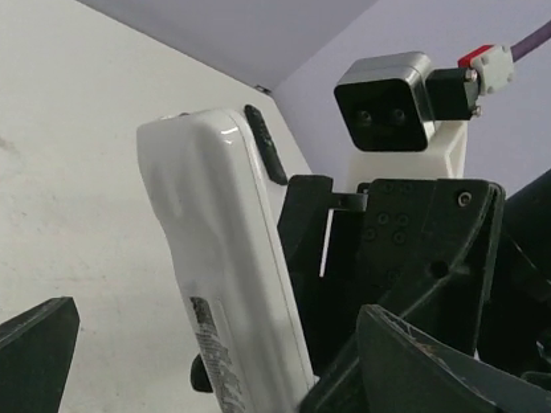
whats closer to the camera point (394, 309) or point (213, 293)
Of point (213, 293) and point (394, 309), the one nearer the lens is point (213, 293).

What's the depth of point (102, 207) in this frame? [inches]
Point (102, 207) is at a depth of 18.3 inches.

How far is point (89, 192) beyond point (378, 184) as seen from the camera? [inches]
Point (89, 192) sits deeper in the scene than point (378, 184), by 8.3 inches.

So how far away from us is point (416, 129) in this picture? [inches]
The distance from the camera to point (416, 129) is 9.8 inches.

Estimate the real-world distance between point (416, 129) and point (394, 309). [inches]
The distance of point (416, 129) from point (394, 309) is about 3.7 inches.

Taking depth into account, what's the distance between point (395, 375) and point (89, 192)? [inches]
Measured point to point, point (395, 375) and point (89, 192) are 15.8 inches apart.

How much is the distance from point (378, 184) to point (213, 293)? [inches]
The distance separating point (378, 184) and point (213, 293) is roughly 4.6 inches.

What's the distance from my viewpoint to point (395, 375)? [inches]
Point (395, 375) sits 4.5 inches from the camera.

